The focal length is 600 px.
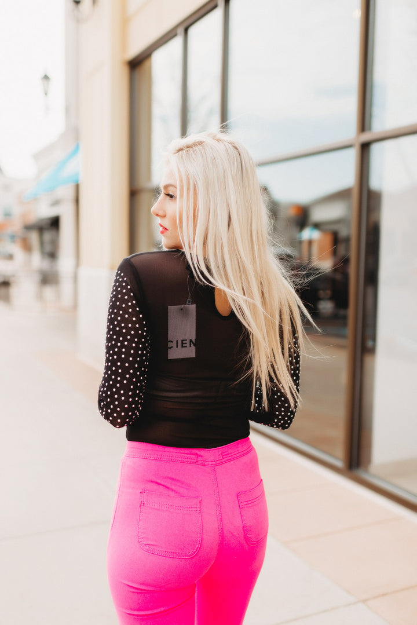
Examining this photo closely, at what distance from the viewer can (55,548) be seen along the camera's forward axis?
10.9 feet

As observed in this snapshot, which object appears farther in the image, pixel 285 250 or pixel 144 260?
pixel 285 250

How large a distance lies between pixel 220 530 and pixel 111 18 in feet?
27.1

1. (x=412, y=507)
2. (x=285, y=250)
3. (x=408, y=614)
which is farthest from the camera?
(x=412, y=507)

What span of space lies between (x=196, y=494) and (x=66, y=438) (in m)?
4.30

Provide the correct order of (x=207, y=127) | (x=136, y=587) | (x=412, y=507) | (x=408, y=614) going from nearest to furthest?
1. (x=136, y=587)
2. (x=408, y=614)
3. (x=412, y=507)
4. (x=207, y=127)

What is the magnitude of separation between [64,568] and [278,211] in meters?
5.60

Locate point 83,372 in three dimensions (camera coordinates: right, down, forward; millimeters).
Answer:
(-1754, 846, 8391)

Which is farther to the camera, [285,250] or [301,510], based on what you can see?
[301,510]

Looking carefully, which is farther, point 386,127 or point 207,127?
point 207,127

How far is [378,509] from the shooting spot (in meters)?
3.95

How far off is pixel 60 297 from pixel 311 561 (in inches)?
701

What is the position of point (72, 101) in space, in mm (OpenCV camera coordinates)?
(-4943, -7641, 21641)

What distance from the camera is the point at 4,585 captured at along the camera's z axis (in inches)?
116

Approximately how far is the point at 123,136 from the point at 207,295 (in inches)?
299

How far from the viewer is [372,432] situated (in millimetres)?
4438

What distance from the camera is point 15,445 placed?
5188 mm

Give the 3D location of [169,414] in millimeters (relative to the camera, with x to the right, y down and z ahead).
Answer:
(-92, 240, 1407)

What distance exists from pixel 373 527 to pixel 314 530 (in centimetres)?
37

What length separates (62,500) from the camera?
4004 millimetres

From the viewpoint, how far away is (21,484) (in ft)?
14.0

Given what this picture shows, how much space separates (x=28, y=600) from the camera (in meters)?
2.82

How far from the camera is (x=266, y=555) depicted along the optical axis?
10.9ft
